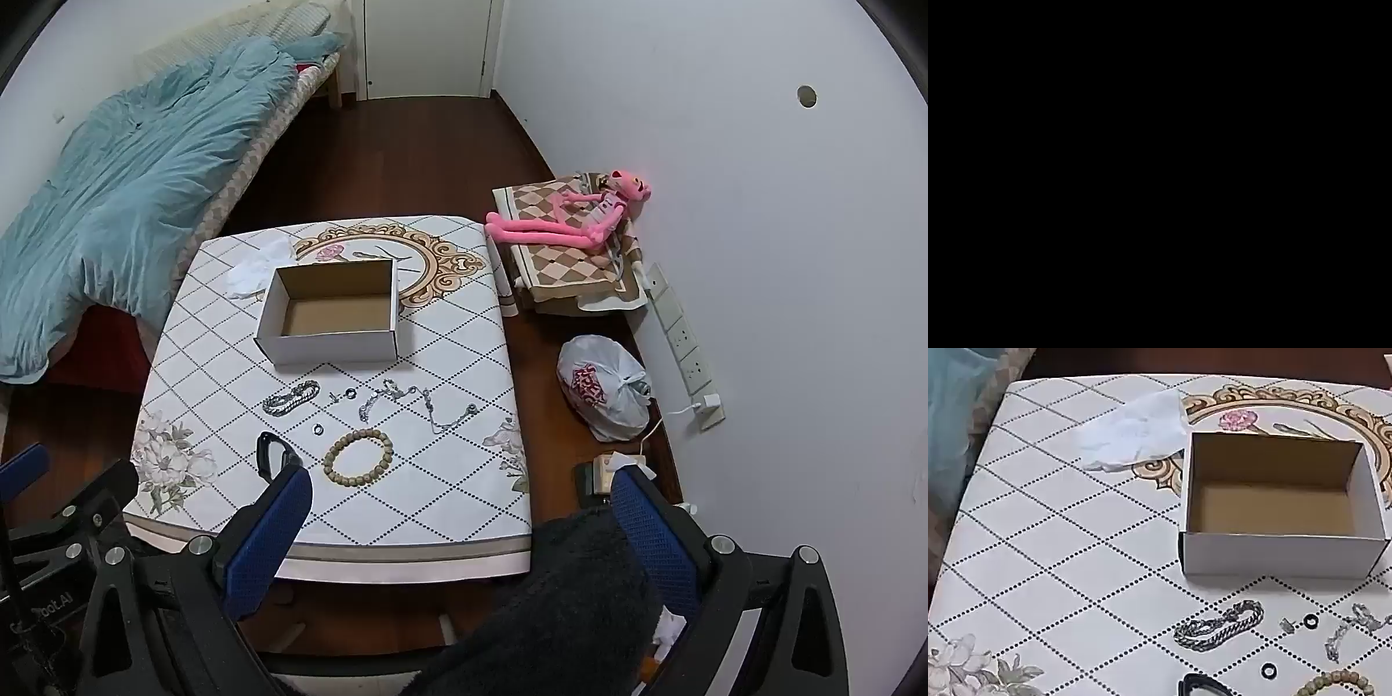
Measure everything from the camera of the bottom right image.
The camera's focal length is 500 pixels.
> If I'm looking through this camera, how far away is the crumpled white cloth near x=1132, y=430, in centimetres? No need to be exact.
Looks like 53 centimetres.
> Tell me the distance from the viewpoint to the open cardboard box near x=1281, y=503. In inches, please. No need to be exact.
Somewhere near 20 inches.
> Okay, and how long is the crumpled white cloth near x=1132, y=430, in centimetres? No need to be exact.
It comes to about 13 centimetres.
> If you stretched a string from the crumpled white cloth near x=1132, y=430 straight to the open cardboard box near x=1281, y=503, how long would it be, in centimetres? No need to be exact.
About 19 centimetres, straight-line.
